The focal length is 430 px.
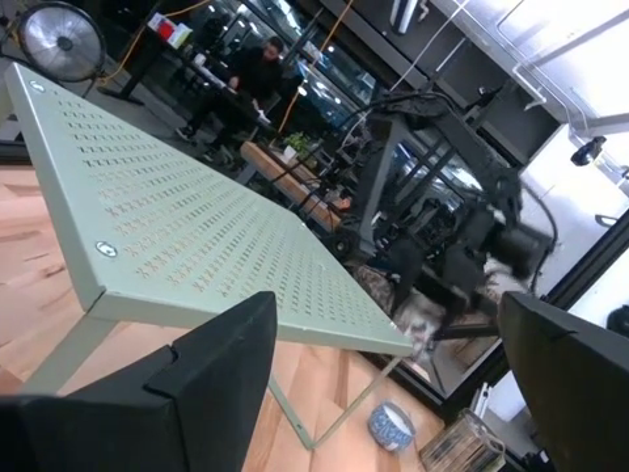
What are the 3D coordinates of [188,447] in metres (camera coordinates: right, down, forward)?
(-0.019, 0.031, 0.064)

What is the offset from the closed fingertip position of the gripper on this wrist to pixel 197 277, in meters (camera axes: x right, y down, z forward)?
(-0.085, 0.003, 0.138)

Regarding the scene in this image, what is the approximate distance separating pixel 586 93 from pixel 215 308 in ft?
14.608

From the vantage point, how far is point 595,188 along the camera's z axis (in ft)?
12.238

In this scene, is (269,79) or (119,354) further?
(269,79)

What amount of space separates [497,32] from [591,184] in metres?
1.681

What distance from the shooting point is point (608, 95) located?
11.354 feet

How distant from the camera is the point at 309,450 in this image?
45.5cm

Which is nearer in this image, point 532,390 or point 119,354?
point 532,390

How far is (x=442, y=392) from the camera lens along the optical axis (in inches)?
33.83

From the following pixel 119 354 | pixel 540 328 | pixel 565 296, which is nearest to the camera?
pixel 540 328

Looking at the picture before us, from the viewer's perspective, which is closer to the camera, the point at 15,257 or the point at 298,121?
the point at 15,257

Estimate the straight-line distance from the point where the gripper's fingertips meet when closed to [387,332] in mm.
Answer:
315

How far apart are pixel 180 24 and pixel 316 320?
4.018 m

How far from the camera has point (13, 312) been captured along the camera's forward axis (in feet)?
1.154

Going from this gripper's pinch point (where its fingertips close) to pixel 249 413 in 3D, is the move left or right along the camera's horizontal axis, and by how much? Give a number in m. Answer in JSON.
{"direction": "left", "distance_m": 0.033}

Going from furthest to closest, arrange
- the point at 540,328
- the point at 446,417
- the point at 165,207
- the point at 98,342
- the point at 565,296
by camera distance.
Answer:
1. the point at 446,417
2. the point at 565,296
3. the point at 165,207
4. the point at 98,342
5. the point at 540,328

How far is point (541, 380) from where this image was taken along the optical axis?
0.274 feet

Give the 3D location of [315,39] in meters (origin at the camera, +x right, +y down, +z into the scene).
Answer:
(0.013, -1.726, 3.763)

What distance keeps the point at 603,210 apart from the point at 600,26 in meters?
1.578

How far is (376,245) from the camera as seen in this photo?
67.3 centimetres

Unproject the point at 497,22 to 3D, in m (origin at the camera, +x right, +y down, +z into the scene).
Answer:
(1.704, -1.985, 3.812)

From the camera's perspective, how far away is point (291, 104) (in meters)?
3.775

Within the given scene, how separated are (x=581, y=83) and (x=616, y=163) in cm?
79.5

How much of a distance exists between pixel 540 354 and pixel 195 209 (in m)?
0.293

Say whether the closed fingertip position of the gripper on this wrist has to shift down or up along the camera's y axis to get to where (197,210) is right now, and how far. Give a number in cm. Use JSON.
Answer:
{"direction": "up", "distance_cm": 4.0}

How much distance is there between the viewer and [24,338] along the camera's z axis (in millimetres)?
337
